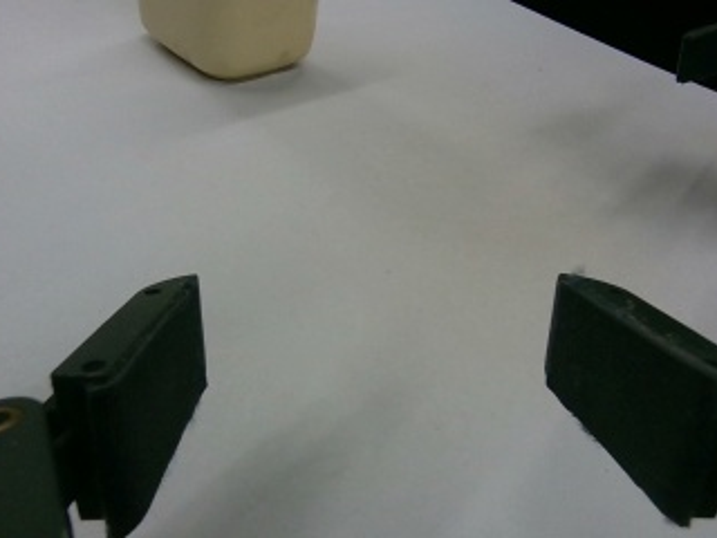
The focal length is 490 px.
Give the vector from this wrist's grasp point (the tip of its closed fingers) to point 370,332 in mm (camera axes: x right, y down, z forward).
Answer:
(-1, 15, 58)

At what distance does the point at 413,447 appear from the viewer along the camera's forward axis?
145 mm

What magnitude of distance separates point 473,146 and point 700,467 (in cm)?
24.3

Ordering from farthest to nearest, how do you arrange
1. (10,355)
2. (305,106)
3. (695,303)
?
(305,106), (695,303), (10,355)

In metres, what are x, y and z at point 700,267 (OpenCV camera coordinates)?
(0.174, -0.001, 0.253)

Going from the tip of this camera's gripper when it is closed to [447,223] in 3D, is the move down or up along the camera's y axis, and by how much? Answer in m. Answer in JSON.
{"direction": "up", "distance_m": 0.029}

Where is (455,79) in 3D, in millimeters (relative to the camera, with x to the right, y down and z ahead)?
(70, -136, 352)

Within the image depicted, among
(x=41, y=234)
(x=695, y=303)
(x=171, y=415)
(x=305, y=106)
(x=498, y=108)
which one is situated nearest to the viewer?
(x=171, y=415)

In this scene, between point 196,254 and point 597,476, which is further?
point 196,254

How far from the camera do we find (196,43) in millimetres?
253

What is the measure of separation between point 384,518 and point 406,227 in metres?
0.125

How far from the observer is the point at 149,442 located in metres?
0.071

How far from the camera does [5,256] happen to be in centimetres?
15.7

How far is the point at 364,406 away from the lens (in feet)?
0.495

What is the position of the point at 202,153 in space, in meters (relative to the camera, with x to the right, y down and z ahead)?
(-0.072, -0.053, 0.222)

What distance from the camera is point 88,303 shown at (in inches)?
5.98

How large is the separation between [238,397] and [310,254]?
68 mm

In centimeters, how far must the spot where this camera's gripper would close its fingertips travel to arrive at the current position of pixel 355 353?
5.5

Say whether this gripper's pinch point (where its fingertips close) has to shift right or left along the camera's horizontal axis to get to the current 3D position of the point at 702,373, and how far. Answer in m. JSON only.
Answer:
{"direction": "right", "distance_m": 0.040}

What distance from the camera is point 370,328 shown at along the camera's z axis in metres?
0.173

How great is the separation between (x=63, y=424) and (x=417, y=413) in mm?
110

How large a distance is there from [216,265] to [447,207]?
116 mm

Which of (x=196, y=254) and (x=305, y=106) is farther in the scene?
(x=305, y=106)

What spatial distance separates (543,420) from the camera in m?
0.164

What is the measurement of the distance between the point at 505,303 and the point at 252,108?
0.165 meters

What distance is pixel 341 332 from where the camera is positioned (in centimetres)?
16.9

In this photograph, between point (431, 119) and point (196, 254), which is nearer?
point (196, 254)
